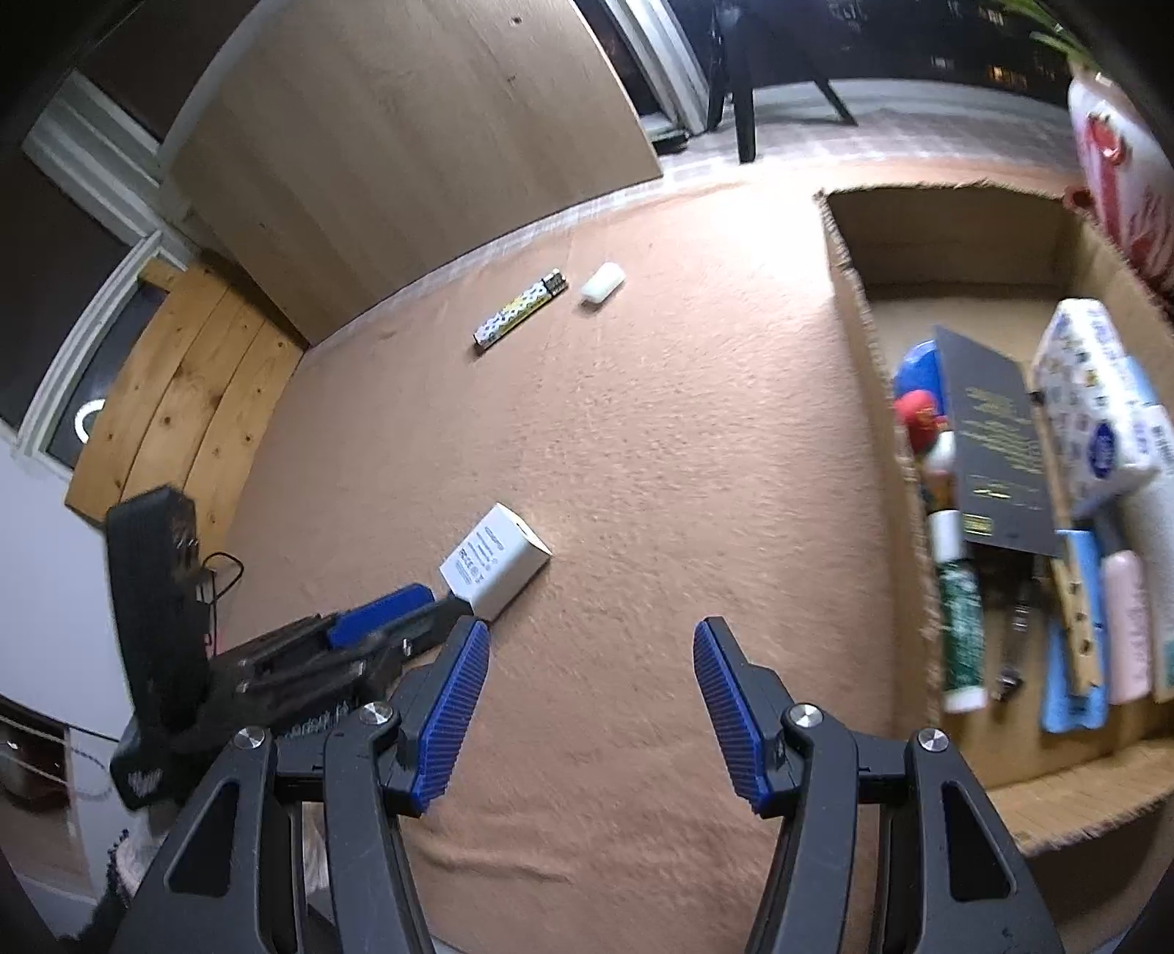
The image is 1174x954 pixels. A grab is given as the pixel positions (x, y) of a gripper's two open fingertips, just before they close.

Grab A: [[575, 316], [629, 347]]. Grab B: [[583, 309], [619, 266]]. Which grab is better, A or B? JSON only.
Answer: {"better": "B", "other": "misses"}

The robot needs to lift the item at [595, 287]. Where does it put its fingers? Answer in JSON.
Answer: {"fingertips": [[586, 276], [629, 300]]}

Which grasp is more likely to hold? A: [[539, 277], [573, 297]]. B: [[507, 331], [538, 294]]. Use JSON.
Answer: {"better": "A", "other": "too_narrow"}

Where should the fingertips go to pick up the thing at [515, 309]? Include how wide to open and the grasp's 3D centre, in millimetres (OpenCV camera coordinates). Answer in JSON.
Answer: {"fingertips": [[509, 297], [520, 342]], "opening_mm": 67, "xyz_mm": [-57, -146, 321]}

